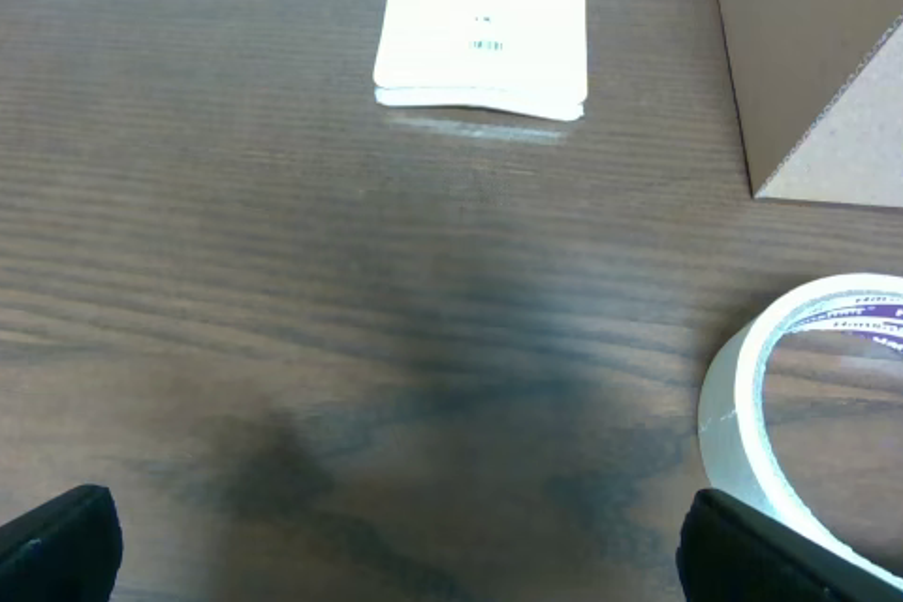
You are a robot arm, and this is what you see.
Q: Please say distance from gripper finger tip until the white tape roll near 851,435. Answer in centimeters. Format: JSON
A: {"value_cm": 15.8}
